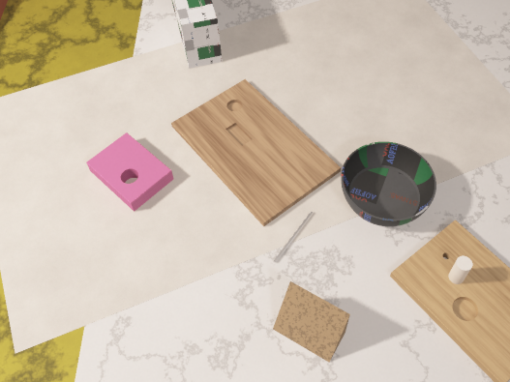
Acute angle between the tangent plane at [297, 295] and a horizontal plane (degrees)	56
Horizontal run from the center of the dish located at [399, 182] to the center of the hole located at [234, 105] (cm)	22.8
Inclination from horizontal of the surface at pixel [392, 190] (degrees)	0
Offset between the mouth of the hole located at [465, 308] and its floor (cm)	0.7
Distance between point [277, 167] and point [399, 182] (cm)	14.8
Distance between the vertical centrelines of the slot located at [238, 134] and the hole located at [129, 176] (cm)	14.5
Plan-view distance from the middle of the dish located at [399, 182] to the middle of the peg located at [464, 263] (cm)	12.5
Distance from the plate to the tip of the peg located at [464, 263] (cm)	3.4
